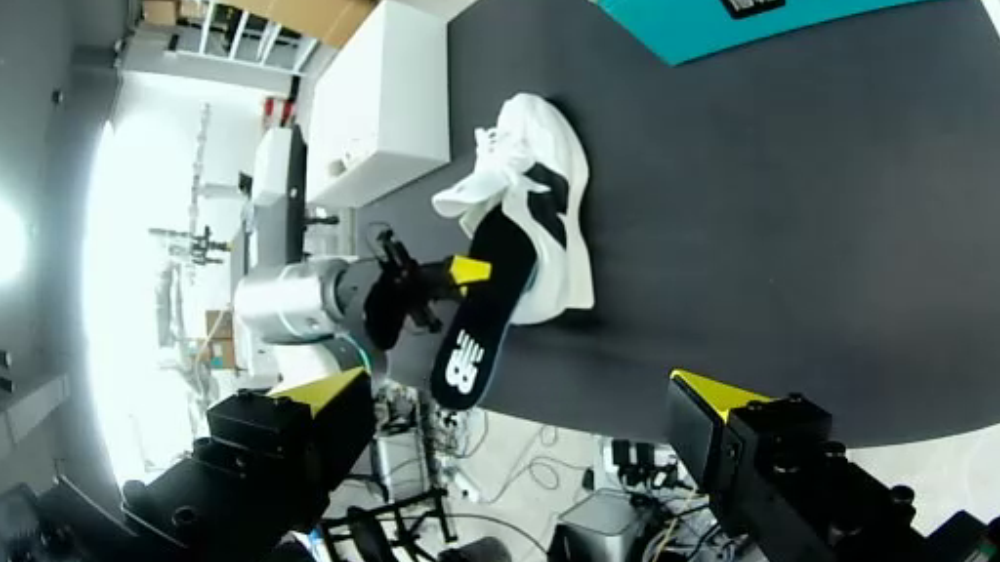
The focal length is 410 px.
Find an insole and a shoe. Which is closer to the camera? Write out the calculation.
Insole: pixel (469, 348), depth ≈ 37.7 cm
Shoe: pixel (530, 172), depth ≈ 46.7 cm
Compare the depths: 37.7 < 46.7
Answer: insole
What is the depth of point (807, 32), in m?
0.303
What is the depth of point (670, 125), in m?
0.416
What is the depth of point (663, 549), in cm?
89.5
